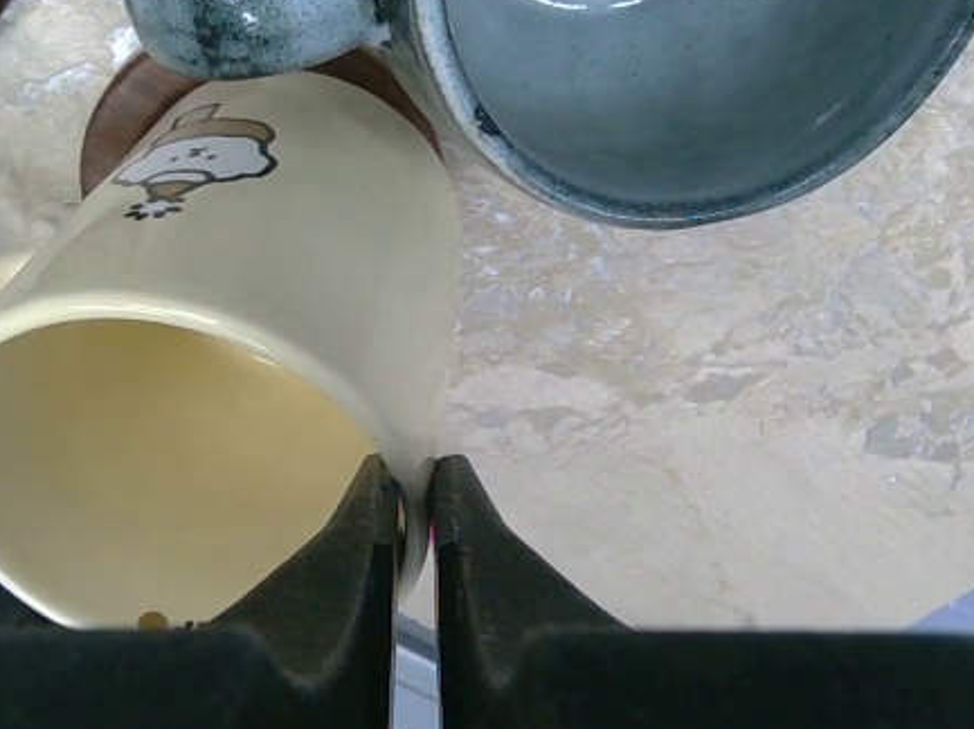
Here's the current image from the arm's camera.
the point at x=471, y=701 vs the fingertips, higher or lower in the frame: lower
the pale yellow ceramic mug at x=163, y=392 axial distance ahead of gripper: 3.1 cm
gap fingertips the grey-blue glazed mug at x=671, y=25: 11.1 cm
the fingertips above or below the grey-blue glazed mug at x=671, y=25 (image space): below
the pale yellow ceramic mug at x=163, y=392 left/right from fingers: 5.3 cm to the left
